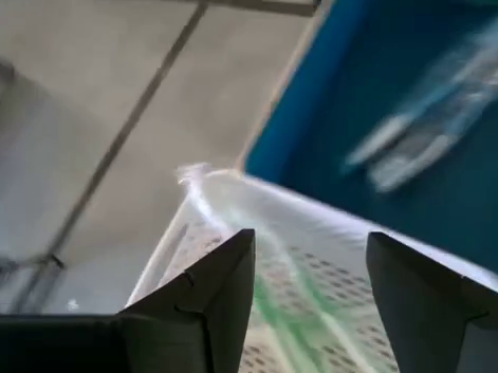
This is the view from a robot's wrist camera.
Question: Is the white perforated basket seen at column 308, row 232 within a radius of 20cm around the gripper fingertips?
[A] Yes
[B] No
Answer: A

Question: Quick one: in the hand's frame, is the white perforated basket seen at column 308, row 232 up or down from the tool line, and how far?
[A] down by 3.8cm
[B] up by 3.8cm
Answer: A

